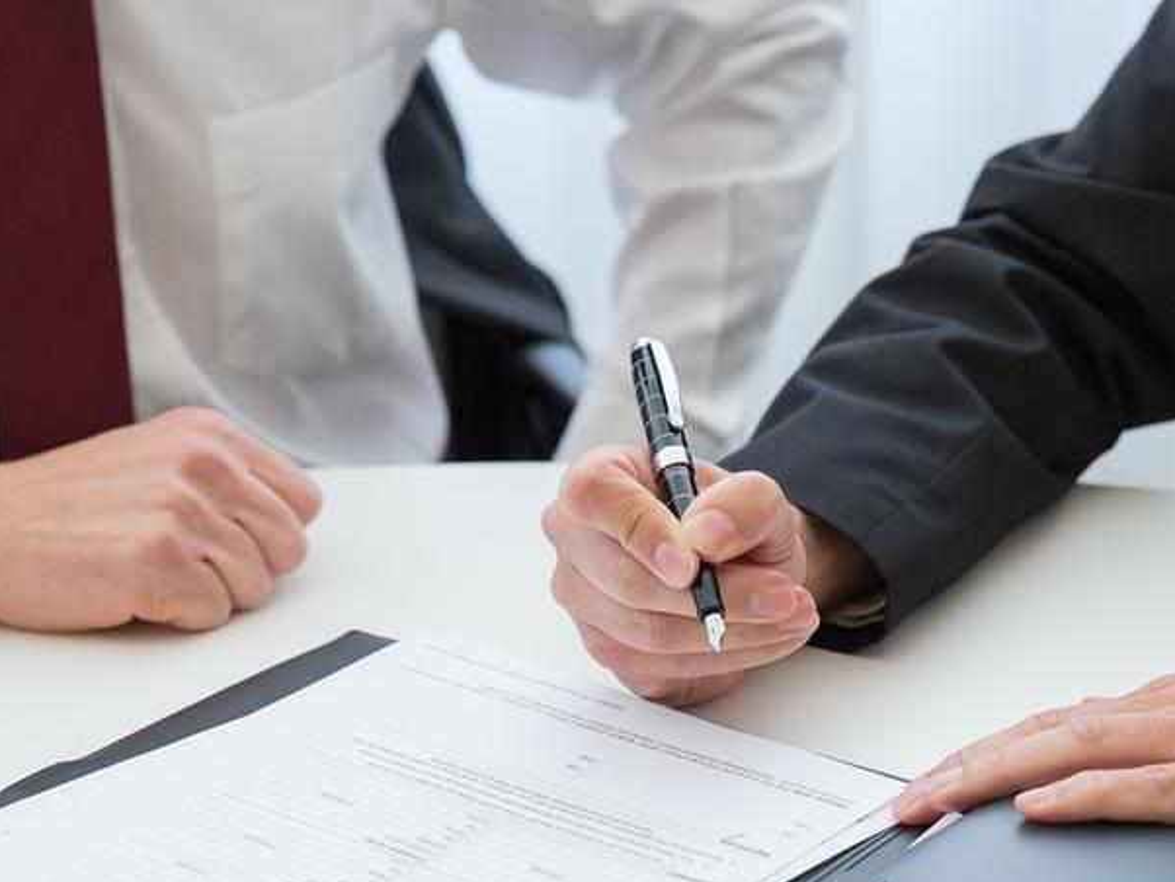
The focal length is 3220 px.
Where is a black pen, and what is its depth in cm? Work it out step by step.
Location: (674, 465)
Endpoints: (643, 338), (717, 652)
Apparent size = sqrt((717 - 643)^2 + (652 - 338)^2) = 323 px
True size ≈ 9.0 cm
Depth = focal length * true size / apparent size = 3220 * 9.0 / 323 = 89.7 cm
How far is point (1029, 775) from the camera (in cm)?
80.2
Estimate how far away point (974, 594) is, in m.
0.984
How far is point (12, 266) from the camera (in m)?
1.126
